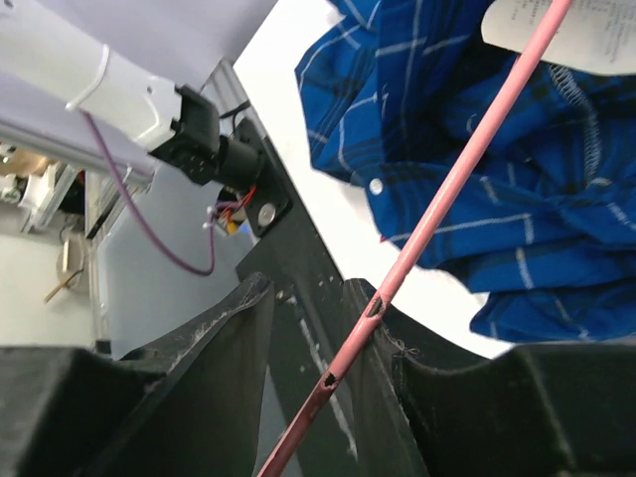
Judging by eye, the surface at (46, 182) is 133.5 centimeters from the camera.
Going straight from the surface at (372, 186) to the surface at (180, 159) covers 24.0 centimeters.
The Euclidean distance from the surface at (46, 182) to the surface at (281, 312) measures 129.4 centimeters.
The distance from the camera to the surface at (169, 213) comes out to 69.7 centimeters.
Depth comparison of the surface at (180, 159) and the surface at (224, 71): the farther is the surface at (224, 71).
Weighing the surface at (585, 60) against the surface at (281, 312) for camera distance, the nearer is the surface at (585, 60).
The camera is separated from the surface at (372, 186) by 29.1 centimeters.
